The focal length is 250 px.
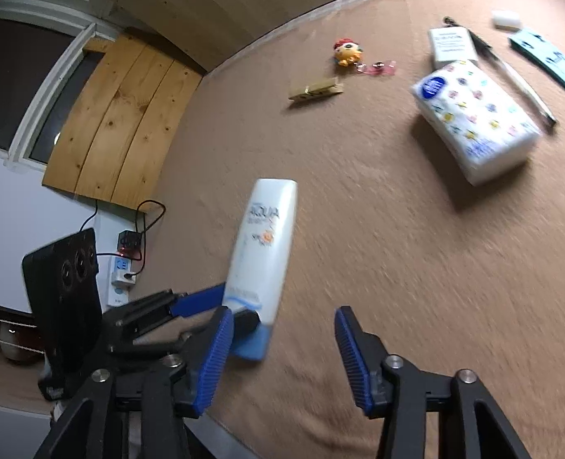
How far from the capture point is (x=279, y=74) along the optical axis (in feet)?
0.943

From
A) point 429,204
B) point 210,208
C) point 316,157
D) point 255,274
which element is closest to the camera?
point 429,204

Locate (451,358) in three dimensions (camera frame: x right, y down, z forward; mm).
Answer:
(90, 66, 100)

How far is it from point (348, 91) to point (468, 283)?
18.4cm

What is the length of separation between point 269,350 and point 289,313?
0.117 feet

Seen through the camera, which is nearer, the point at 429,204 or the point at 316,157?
the point at 429,204

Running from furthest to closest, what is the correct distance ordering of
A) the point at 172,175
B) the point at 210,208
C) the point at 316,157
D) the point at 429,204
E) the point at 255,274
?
1. the point at 172,175
2. the point at 210,208
3. the point at 316,157
4. the point at 255,274
5. the point at 429,204

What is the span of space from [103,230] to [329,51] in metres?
0.546

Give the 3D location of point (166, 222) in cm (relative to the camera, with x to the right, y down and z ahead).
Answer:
(-19.7, -1.4, 39.9)

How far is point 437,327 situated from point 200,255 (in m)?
0.254

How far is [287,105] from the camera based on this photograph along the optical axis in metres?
0.255

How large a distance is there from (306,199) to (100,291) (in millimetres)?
524

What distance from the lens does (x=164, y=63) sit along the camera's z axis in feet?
1.599

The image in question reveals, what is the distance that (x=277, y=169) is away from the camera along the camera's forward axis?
0.235 m

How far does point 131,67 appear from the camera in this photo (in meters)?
0.444

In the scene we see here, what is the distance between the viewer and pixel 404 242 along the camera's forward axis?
139 mm

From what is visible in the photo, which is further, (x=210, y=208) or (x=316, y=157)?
(x=210, y=208)

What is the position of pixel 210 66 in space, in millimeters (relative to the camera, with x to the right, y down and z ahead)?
(-168, -390, 497)

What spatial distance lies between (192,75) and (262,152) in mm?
460

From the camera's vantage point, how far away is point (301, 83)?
9.87 inches

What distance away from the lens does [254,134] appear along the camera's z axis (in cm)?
28.0

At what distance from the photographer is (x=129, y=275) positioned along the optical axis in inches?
17.66

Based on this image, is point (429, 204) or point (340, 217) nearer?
point (429, 204)
